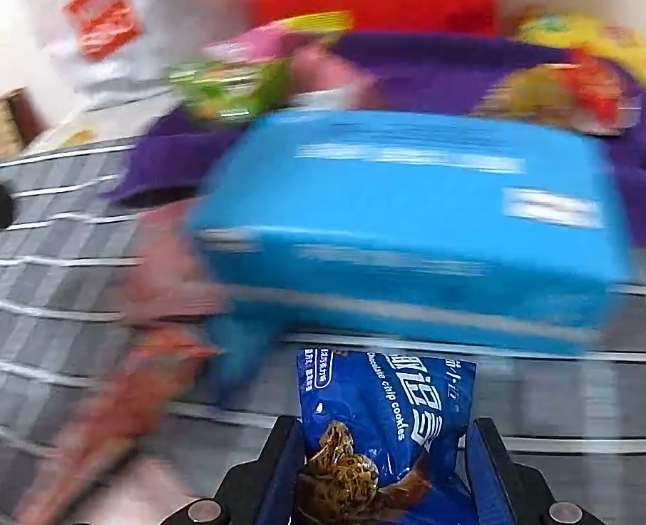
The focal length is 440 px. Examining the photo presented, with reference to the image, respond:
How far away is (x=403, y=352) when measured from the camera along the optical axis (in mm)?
167

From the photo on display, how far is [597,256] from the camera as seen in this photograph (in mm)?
118

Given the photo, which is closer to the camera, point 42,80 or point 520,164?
point 520,164

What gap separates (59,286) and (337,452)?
21.8 cm

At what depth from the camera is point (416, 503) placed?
0.301 feet

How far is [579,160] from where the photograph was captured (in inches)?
5.83

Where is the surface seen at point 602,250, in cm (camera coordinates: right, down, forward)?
(8.7, -0.6, 11.8)

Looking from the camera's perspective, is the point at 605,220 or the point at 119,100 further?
the point at 119,100

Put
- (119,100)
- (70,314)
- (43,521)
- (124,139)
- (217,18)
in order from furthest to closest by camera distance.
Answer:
1. (119,100)
2. (217,18)
3. (124,139)
4. (70,314)
5. (43,521)

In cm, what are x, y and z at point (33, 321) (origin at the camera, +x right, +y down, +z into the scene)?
(-17.5, 2.8, 22.0)

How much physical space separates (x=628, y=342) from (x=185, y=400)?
18.8cm

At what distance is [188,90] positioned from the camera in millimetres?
238

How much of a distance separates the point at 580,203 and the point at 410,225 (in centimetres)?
6.0

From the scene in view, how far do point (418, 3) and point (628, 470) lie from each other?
14.69 inches

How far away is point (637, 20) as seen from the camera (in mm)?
338

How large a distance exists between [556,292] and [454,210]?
0.140 ft

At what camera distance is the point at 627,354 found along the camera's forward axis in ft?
0.477

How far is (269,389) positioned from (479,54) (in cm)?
32.2

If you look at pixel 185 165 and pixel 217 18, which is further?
pixel 217 18

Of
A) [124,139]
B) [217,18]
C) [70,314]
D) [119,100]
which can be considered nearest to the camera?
[70,314]

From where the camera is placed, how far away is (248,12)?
0.409 m

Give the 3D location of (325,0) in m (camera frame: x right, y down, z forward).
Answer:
(-0.006, -0.245, 0.358)

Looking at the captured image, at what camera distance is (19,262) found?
10.45 inches
